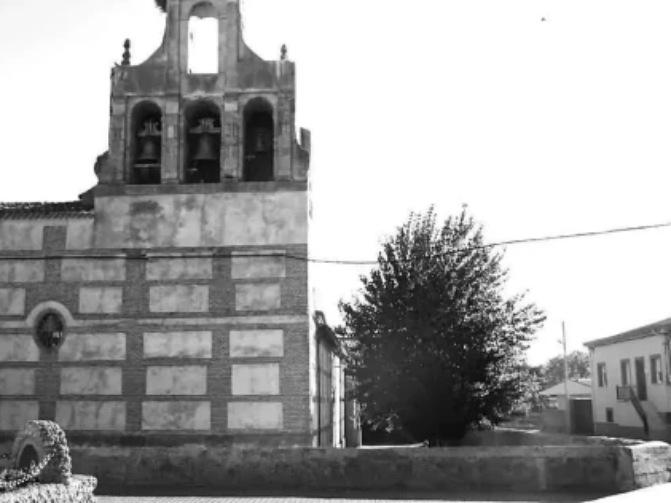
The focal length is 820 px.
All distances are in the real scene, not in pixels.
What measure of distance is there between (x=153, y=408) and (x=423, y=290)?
8.30 m

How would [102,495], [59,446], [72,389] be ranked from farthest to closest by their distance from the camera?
[72,389]
[102,495]
[59,446]

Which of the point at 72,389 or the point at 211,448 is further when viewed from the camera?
the point at 72,389

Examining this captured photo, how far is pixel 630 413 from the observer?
39.9 metres

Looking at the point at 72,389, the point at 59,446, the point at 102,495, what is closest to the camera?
the point at 59,446

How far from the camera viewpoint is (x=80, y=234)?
22.8m

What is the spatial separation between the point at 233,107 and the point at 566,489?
13.1 metres

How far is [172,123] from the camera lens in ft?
75.4

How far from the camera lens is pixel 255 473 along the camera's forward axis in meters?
17.7

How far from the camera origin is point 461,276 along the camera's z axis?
79.6 feet

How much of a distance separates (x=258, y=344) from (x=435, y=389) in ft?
17.7

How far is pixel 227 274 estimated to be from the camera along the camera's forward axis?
73.4 ft

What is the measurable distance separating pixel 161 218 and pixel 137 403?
200 inches

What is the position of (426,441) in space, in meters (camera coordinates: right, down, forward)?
(2.70, 5.70, 24.92)

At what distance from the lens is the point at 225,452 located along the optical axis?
17.9 meters

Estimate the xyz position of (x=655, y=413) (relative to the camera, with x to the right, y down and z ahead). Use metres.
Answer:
(13.99, 7.07, 36.98)

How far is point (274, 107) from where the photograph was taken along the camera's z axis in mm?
23068

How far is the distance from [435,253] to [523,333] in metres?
3.56

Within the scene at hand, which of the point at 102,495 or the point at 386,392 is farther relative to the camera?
the point at 386,392

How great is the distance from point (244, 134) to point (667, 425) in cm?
2315

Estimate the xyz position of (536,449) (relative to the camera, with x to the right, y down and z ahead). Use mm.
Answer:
(4201, 4161, 17605)

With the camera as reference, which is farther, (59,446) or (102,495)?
(102,495)

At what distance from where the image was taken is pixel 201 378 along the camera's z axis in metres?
21.9
